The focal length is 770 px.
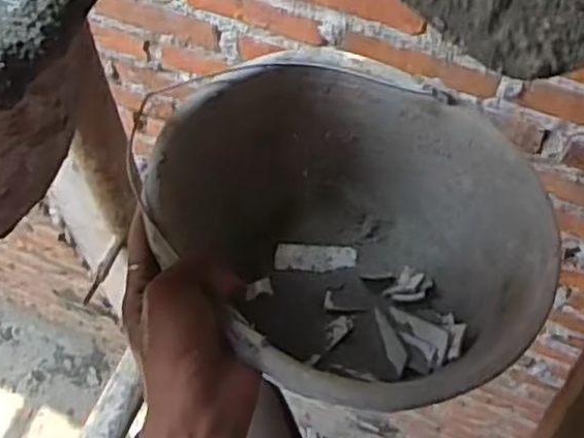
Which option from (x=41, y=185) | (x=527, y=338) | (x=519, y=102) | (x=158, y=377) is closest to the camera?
(x=41, y=185)

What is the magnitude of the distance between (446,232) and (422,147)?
0.227ft

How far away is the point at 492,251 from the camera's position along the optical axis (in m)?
0.53

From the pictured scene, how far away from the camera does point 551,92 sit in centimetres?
89.2

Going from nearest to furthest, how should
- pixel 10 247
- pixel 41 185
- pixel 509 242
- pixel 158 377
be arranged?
pixel 41 185, pixel 158 377, pixel 509 242, pixel 10 247

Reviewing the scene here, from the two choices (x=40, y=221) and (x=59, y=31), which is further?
(x=40, y=221)

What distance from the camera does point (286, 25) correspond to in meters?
0.97

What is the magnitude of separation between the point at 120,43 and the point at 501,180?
2.663 feet

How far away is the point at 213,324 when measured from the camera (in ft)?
1.38

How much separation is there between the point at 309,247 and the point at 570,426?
0.23 metres

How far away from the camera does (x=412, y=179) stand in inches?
22.93

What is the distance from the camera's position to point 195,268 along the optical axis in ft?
1.41

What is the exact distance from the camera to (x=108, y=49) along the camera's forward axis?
116.8 cm

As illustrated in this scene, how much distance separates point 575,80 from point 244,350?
23.49 inches

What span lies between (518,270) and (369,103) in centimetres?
15.5

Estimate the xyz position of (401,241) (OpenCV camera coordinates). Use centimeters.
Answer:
(8.8, 1.8, 61.6)

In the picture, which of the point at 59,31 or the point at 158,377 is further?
the point at 158,377

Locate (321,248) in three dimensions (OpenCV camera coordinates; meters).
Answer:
(0.024, 0.024, 0.619)

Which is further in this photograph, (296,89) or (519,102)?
(519,102)

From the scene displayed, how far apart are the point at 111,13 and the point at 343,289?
65.1 cm

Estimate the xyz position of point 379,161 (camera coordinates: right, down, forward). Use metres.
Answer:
(0.068, -0.044, 0.593)

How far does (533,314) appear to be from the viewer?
0.46 metres

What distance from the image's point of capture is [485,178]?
519mm
